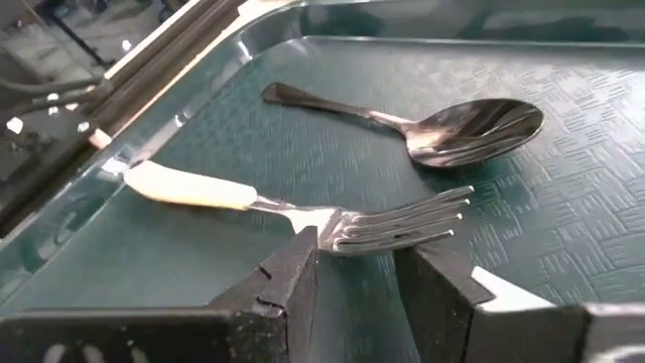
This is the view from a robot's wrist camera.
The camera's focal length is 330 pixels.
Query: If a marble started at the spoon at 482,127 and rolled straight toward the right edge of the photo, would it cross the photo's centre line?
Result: no
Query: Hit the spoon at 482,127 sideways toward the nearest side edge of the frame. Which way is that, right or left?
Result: right
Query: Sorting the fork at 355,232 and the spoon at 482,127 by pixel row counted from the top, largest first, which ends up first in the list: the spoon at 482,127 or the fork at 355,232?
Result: the fork
